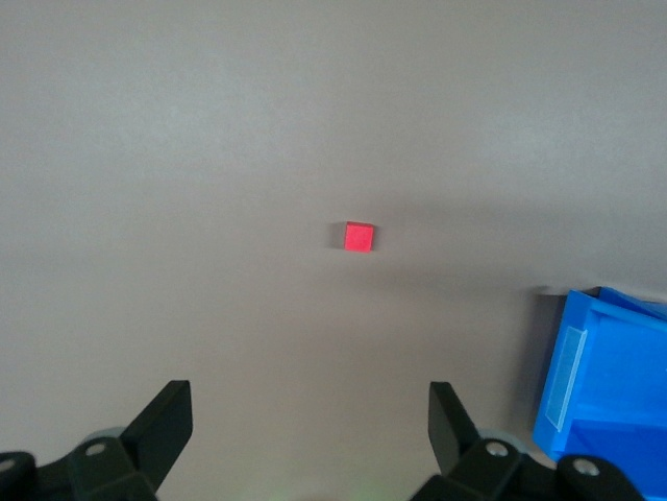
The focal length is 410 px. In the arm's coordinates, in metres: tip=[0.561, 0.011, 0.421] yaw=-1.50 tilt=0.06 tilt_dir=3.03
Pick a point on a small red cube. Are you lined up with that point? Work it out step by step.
Small red cube: pixel (357, 232)
Spot straight below the gripper: (332, 255)
Offset right in the image ≈ 0.036 m
Offset up in the image ≈ 0.035 m
Image right, in the arm's axes = (cos(yaw), sin(yaw)) = (cos(-1.50), sin(-1.50)) = (0.071, -0.997)
Image up, in the arm's axes = (-sin(yaw), cos(yaw)) = (0.997, 0.071)
Move = offset right × image right + offset up × image up = 0.036 × (0.071, -0.997) + 0.035 × (0.997, 0.071) = (0.037, -0.033) m
Goal = tip + move = (0.561, 0.011) + (0.037, -0.033) = (0.598, -0.022) m
Length of the move = √(0.037² + (-0.033)²) = 0.050 m
Lined up (within 0.02 m)? 0.050 ≥ 0.02, so no
